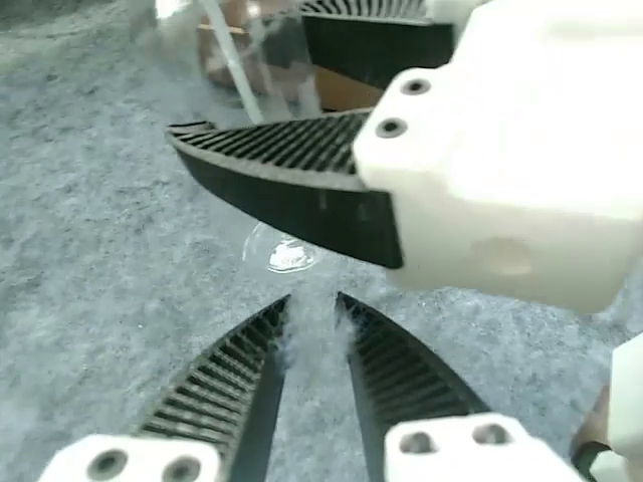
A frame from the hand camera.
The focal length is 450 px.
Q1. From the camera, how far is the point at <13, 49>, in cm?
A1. Around 28.0 cm.

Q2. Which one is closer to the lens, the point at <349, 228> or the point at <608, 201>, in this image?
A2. The nearer one is the point at <608, 201>.

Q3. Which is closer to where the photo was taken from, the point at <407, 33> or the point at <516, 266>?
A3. The point at <516, 266> is nearer the lens.

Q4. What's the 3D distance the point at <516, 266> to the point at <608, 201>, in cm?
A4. approx 1.7 cm

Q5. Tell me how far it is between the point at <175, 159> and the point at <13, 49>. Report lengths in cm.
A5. I'd say 14.0 cm.

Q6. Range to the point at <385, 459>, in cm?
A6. Its depth is about 7.7 cm.

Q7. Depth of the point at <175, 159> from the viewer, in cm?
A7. 24.3 cm.

